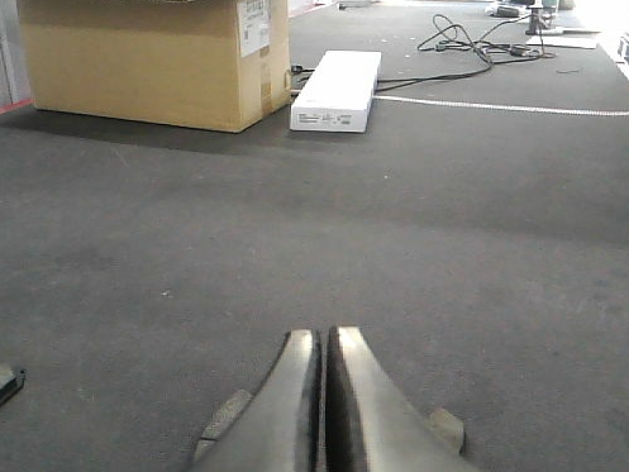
I'd like to know which is nearer the camera: the surface at (461, 65) or the surface at (386, 218).
=> the surface at (386, 218)
Of the surface at (552, 319) and the surface at (622, 219), which has the smaller depth?
=> the surface at (552, 319)
I'd like the distance from the camera to the surface at (423, 239).
=> 74.6 centimeters
The surface at (466, 243) — depth?
=> 73.6 centimeters
Estimate the distance that separates the surface at (552, 319) and the surface at (622, 219).
=> 28.4 centimeters
